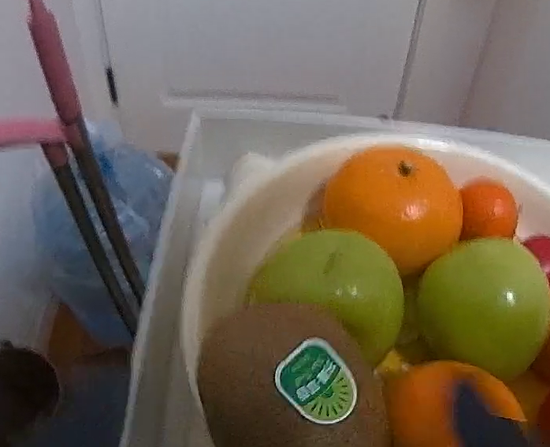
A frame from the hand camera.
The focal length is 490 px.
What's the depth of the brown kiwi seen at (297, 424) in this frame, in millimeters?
106 millimeters.
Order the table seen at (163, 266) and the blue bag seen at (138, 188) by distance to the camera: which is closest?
The table.
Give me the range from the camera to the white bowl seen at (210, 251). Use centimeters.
17.7 centimeters.
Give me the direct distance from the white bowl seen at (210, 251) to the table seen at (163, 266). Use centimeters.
1.9 centimeters.
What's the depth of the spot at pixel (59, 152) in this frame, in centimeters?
36.9 centimeters.
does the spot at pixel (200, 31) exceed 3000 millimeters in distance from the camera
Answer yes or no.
No.
